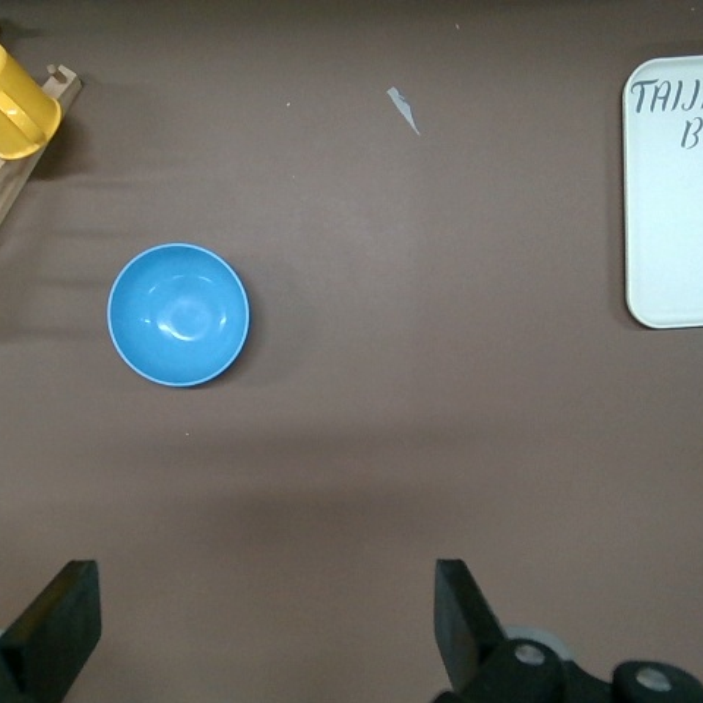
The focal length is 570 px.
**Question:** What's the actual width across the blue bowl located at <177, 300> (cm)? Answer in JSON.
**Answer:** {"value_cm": 13.4}

